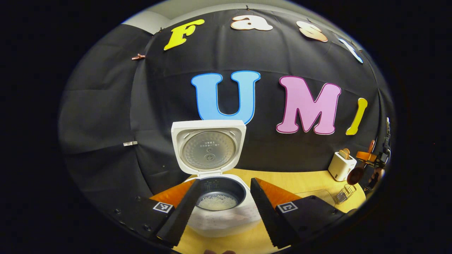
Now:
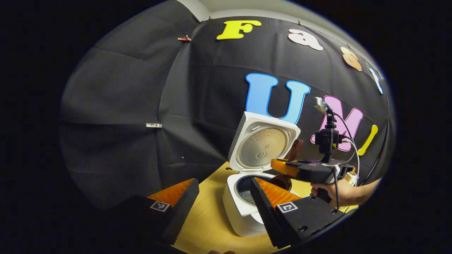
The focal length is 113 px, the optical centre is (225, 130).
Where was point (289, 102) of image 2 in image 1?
[239, 95]
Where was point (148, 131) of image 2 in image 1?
[128, 149]
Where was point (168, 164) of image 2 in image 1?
[153, 174]
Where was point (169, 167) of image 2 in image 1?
[154, 177]
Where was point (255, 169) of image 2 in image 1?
[212, 171]
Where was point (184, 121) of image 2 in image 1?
[155, 134]
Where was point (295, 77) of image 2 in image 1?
[240, 66]
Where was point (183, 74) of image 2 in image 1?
[143, 91]
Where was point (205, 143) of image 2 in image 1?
hidden
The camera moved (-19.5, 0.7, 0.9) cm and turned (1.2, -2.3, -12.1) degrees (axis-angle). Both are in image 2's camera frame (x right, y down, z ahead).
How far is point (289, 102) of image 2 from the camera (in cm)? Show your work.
Same point in image 1: (239, 95)
Lens distortion: too large to triangulate
Estimated depth ≈ 47.4 cm
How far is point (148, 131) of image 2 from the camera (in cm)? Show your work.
Same point in image 1: (128, 149)
Lens distortion: too large to triangulate
Estimated depth ≈ 54.3 cm
